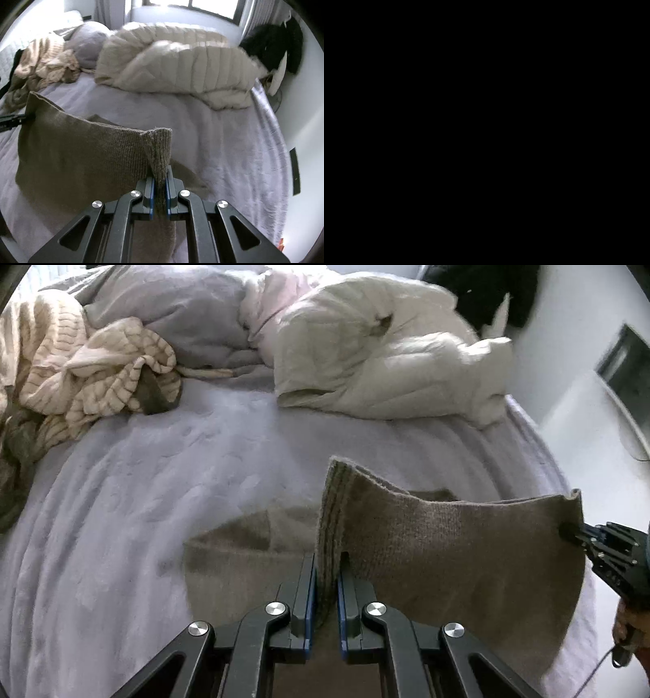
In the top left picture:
Question: Distance between pixel x=216, y=89 and the cream quilted duvet near x=182, y=66 please
A rough figure will do.
Answer: Approximately 13 cm

Question: Can you tell if the cream quilted duvet near x=182, y=66 is more than 15 cm away from the camera? (Y/N)
Answer: Y

Question: Depth to pixel x=88, y=49, please. A rough figure will do.
Answer: Approximately 37 cm

